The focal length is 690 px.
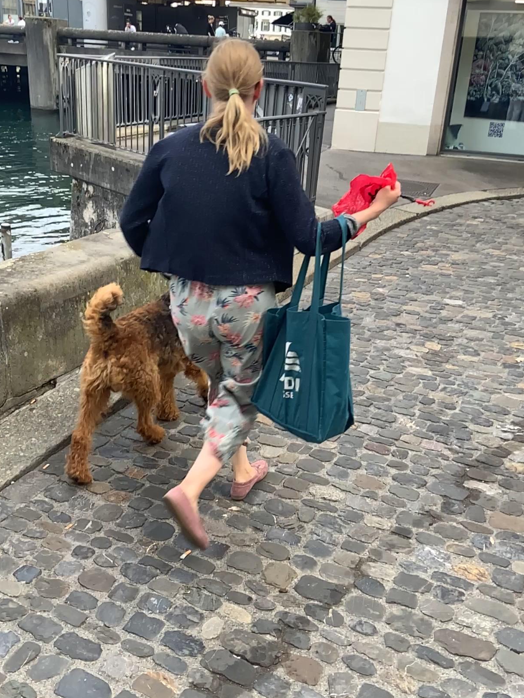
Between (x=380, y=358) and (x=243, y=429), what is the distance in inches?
51.3

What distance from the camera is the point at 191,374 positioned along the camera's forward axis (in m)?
2.33

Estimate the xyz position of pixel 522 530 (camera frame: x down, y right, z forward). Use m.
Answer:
(0.62, 0.90, 2.39)

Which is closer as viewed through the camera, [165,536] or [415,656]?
[415,656]

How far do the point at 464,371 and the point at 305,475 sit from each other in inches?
53.2

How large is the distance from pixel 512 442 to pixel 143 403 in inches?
61.3

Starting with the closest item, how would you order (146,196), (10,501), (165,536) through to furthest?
1. (146,196)
2. (165,536)
3. (10,501)

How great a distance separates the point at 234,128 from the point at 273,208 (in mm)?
244

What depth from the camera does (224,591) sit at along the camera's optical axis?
2087 millimetres

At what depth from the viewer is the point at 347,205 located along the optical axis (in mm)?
2027

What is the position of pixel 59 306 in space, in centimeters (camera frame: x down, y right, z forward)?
(-20, -95, 321)

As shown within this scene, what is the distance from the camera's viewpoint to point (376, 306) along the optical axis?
457 cm

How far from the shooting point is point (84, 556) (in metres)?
2.23

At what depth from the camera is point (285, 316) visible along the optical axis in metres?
2.02

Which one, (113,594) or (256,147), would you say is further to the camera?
(113,594)

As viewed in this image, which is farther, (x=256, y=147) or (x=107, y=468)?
(x=107, y=468)

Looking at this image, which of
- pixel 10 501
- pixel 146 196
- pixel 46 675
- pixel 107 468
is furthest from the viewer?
pixel 107 468

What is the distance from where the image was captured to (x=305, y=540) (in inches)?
91.4

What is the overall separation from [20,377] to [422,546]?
6.07 feet

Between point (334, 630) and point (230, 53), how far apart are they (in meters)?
1.62

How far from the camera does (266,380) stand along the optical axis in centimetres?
213

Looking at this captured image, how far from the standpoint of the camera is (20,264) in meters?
3.12

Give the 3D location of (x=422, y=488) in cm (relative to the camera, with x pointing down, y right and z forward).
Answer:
(53, 61, 262)
